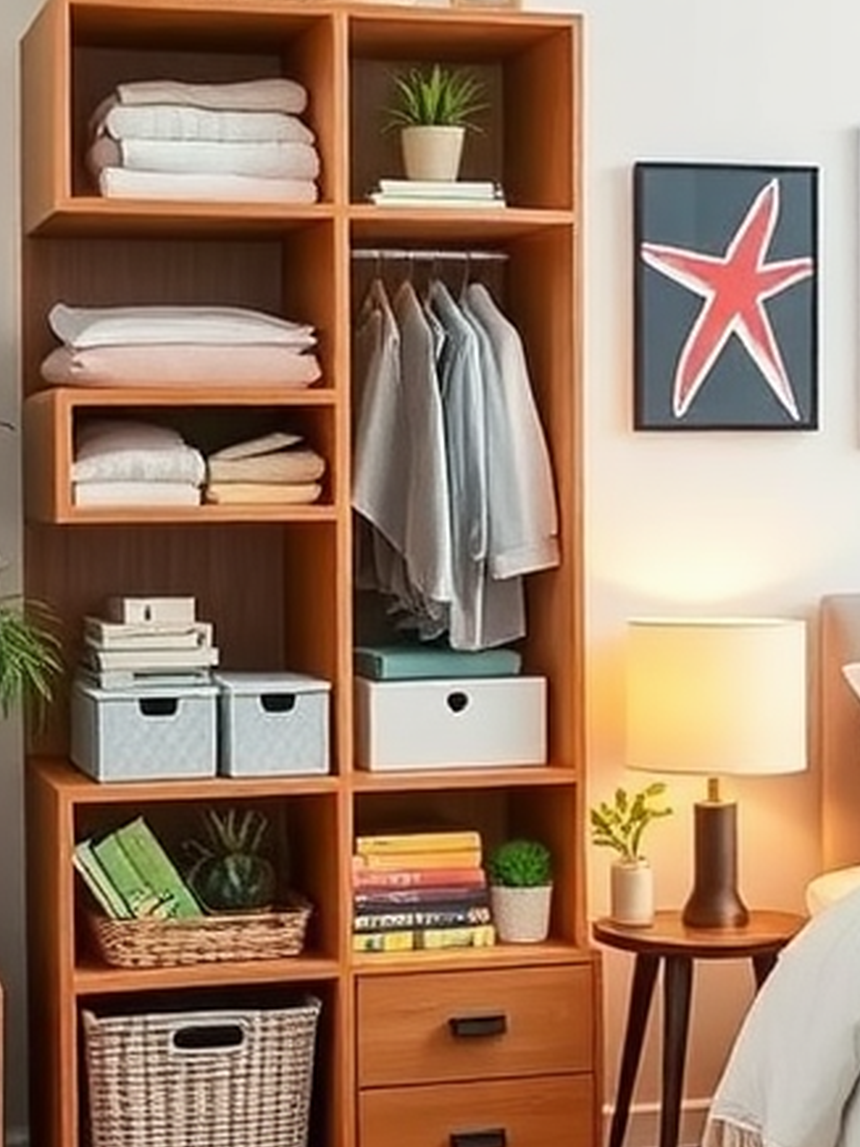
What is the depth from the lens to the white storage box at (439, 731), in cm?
442.6
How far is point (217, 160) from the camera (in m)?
4.242
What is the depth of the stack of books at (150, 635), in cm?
430.5
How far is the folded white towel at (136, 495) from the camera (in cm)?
421.1
